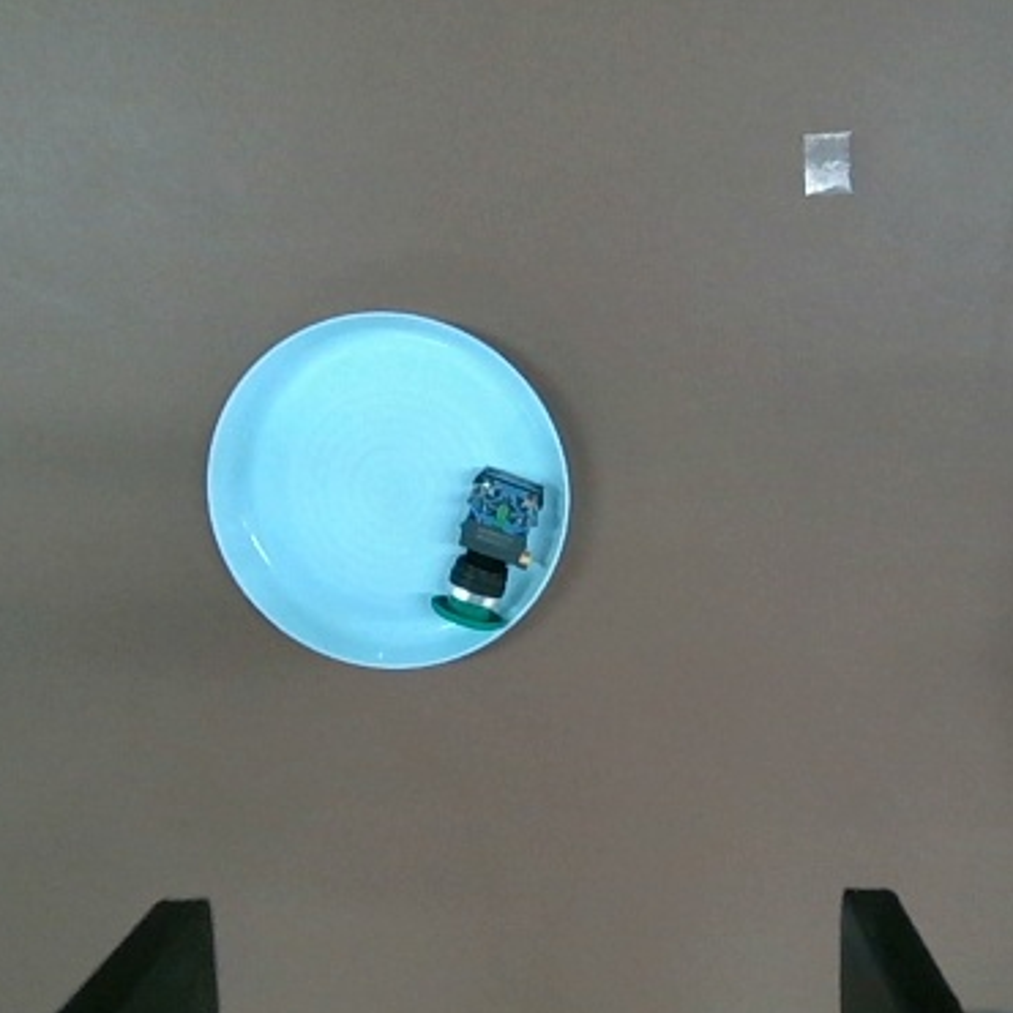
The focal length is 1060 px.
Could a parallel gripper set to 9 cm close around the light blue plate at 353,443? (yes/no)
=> No
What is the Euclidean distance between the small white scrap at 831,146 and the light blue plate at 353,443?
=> 28.2 cm
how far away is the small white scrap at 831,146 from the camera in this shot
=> 51.7 cm
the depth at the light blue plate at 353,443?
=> 54.7 cm
